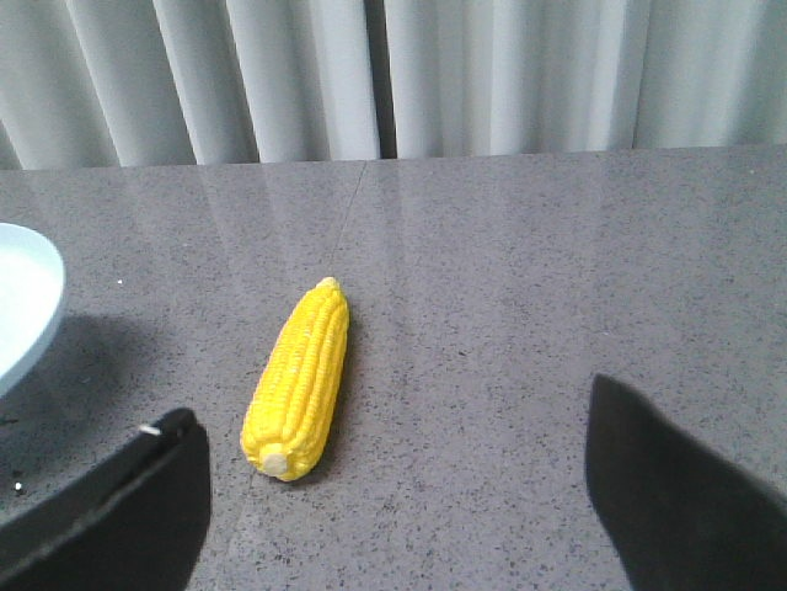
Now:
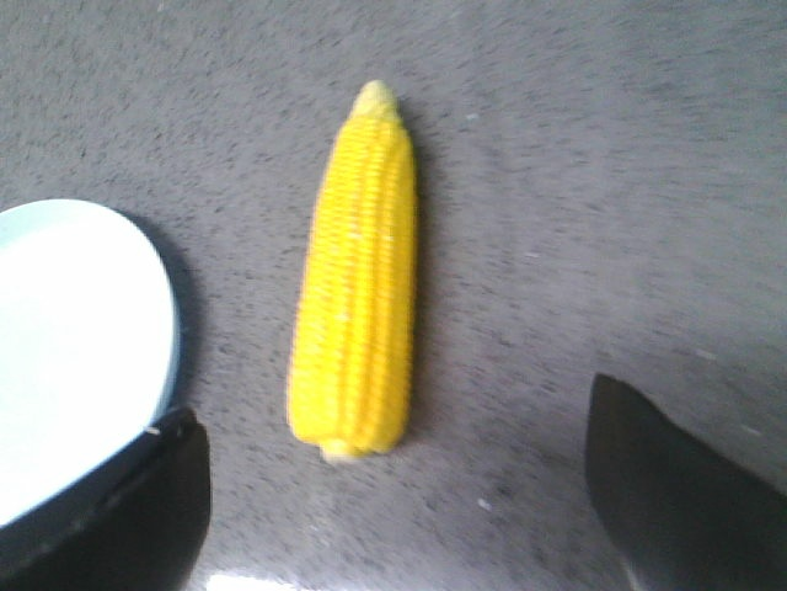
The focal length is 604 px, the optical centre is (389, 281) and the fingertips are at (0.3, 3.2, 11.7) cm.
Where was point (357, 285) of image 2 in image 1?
[305, 358]
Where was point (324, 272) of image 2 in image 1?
[283, 352]
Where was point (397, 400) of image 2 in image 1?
[321, 425]
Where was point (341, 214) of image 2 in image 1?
[299, 325]
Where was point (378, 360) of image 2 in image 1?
[312, 398]
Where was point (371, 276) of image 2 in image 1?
[315, 355]
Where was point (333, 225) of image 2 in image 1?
[293, 330]
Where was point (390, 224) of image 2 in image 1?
[331, 335]
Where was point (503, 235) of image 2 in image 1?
[403, 366]
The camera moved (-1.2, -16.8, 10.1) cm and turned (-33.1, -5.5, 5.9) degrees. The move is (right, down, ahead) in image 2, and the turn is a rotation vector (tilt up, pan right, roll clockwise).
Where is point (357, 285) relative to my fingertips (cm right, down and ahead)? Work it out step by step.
Match in image 1: (305, 358)
Lens distortion: small
Corrected for the turn = (305, 358) rotated by (33.1, 5.5, -5.9) degrees = (349, -4)
Shift in y = -4 - 285 = -289 px
Pixels from centre = -4 - 281 = -285 px
Depth = (focal length * move down - pixels from centre * move ahead) / shift = (604 * (-16.8) - (-285) * 10.1) / (-289) = (-10147.2 - (-2878.5)) / (-289) = -7268.7 / (-289) = 25.2 cm
Right of the camera = (x - centre x) * depth / focal length = (357 - 389) * 25.2 / 604 = -1.3 cm
Down from the camera = (y - centre y) * depth / focal length = (285 - 281) * 25.2 / 604 = 0.2 cm
Offset = (right, down, depth) - fingertips = (-1.3, 0.2, 25.2) - (0.3, 3.2, 11.7) = (-1.6, -3.0, 13.5) cm
Between the fingers? no
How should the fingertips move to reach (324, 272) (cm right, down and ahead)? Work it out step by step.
Match in image 1: (283, 352)
Lens distortion: small
Corrected for the turn = (283, 352) rotated by (33.1, 5.5, -5.9) degrees = (325, -8)
Shift in y = -8 - 272 = -280 px
Pixels from centre = -8 - 281 = -289 px
Depth = (focal length * move down - pixels from centre * move ahead) / shift = (604 * (-16.8) - (-289) * 10.1) / (-280) = (-10147.2 - (-2918.9)) / (-280) = -7228.3 / (-280) = 25.8 cm
Right of the camera = (x - centre x) * depth / focal length = (324 - 389) * 25.8 / 604 = -2.8 cm
Down from the camera = (y - centre y) * depth / focal length = (272 - 281) * 25.8 / 604 = -0.4 cm
Offset = (right, down, depth) - fingertips = (-2.8, -0.4, 25.8) - (0.3, 3.2, 11.7) = (-3.1, -3.6, 14.1) cm
Between the fingers? no
